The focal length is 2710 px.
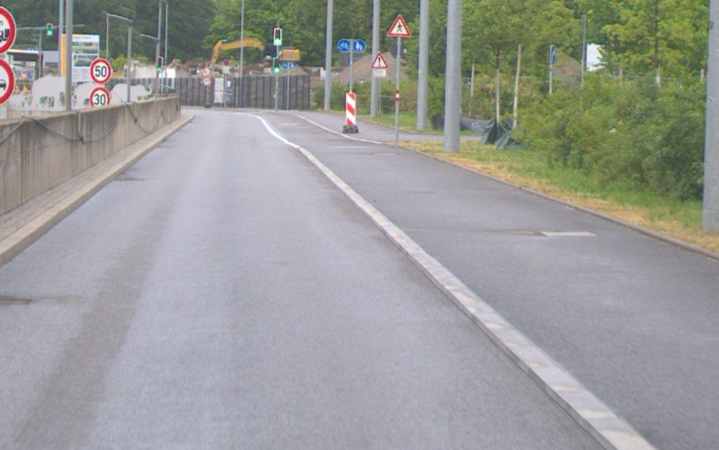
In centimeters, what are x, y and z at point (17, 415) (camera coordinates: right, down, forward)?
(-150, 83, 1190)

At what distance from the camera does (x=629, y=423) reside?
457 inches

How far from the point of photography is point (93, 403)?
40.5 ft

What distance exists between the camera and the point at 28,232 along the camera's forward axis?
77.8 ft

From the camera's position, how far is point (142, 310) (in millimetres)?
17273

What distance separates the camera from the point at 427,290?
19295mm

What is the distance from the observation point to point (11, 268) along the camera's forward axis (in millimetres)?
20879

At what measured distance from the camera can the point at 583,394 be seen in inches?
505

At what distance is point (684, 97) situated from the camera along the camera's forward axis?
38.6 m

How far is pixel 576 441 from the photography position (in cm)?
1136
